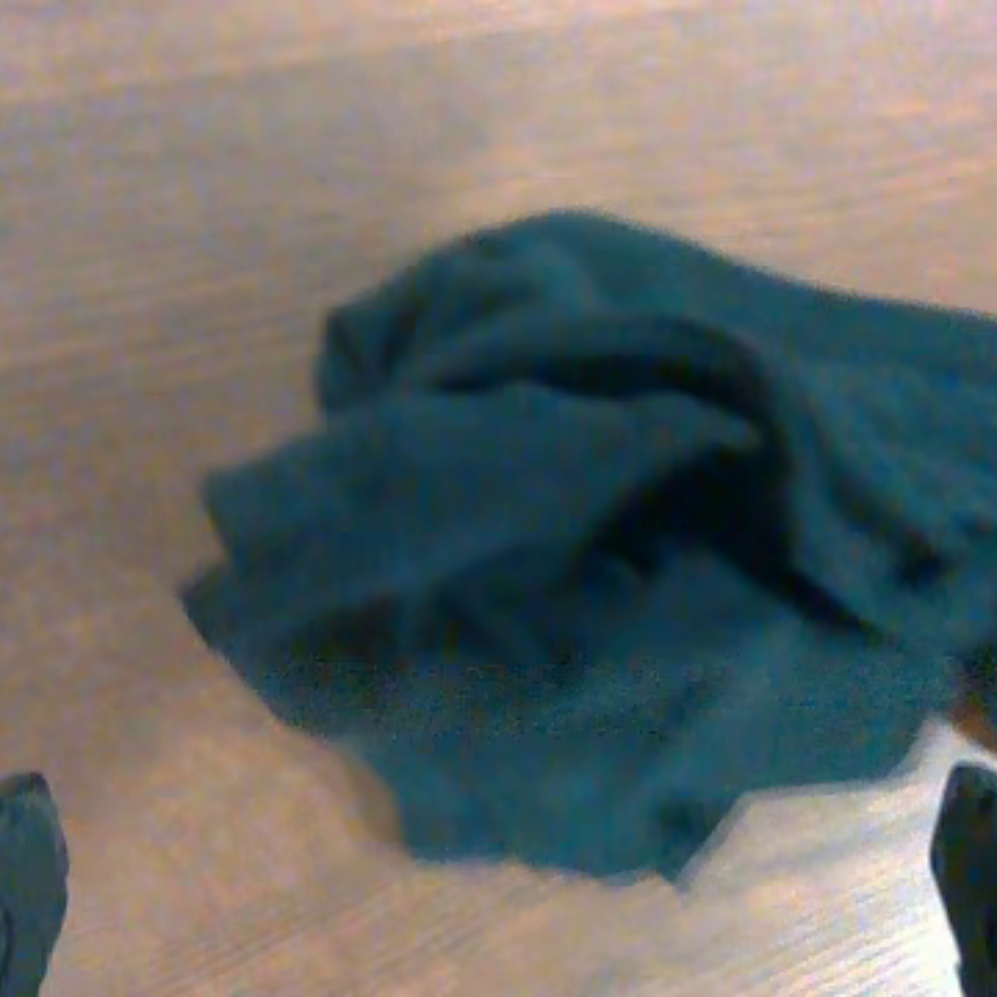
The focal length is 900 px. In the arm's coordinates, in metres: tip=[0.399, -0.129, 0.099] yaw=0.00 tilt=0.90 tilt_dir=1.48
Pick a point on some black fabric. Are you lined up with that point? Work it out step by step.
Black fabric: pixel (704, 510)
Spot straight below the gripper: (439, 870)
Gap right in the image ≈ 0.059 m
Gap up in the image ≈ 0.079 m
Image right, in the arm's axes = (cos(yaw), sin(yaw)) = (cos(0.00), sin(0.00)) = (1.000, 0.000)
Image up, in the arm's axes = (-sin(yaw), cos(yaw)) = (0.000, 1.000)
Move = gap right * image right + gap up * image up = 0.059 * (1.000, 0.000) + 0.079 * (0.000, 1.000) = (0.059, 0.079) m
Target = tip + move = (0.399, -0.129) + (0.059, 0.079) = (0.458, -0.050) m
Length of the move = sqrt(0.059^2 + 0.079^2) = 0.099 m
Lined up (within 0.02 m)? 0.099 >= 0.02, so no
